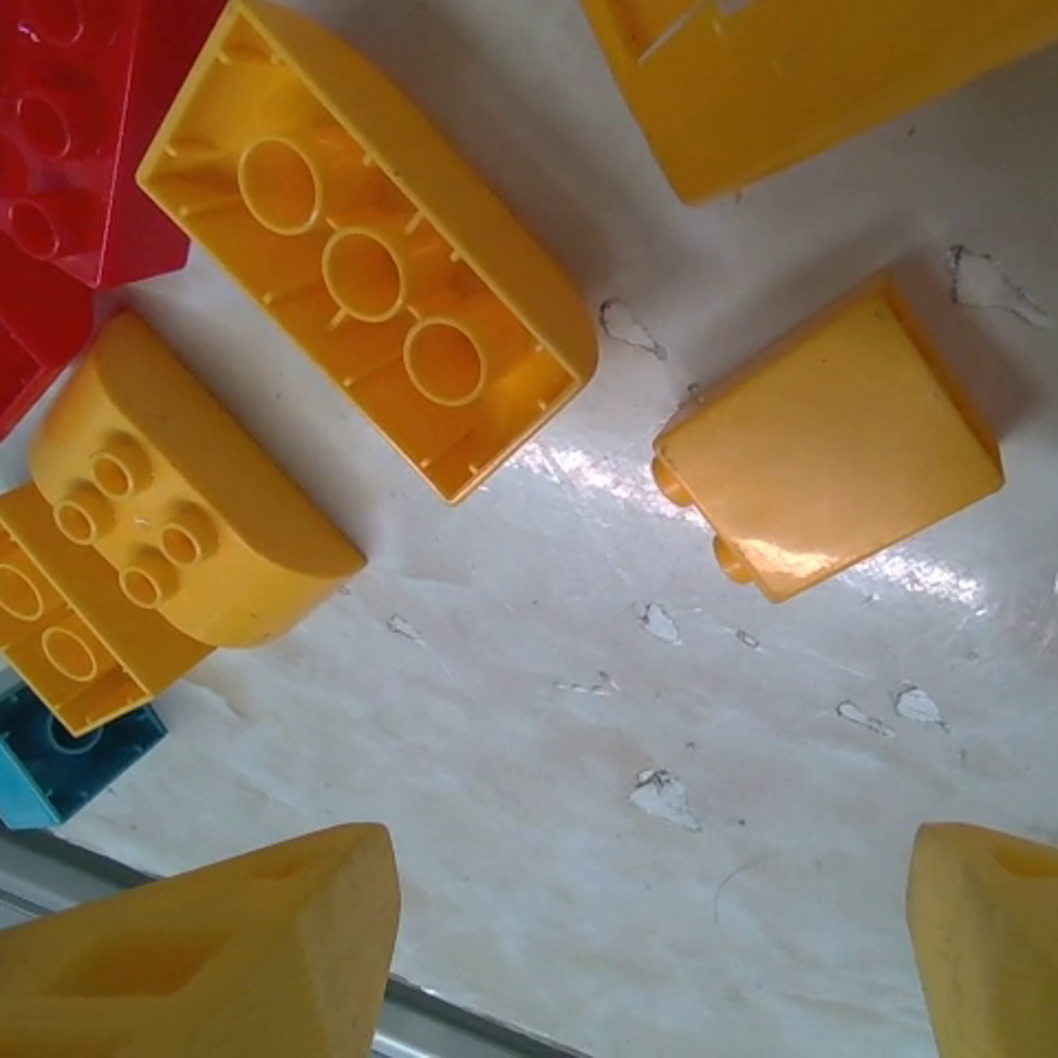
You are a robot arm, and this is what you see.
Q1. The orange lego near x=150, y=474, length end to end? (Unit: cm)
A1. 5.8

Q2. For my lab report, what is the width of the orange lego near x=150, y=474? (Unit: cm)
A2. 3.6

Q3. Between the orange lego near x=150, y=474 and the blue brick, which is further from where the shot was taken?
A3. blue brick

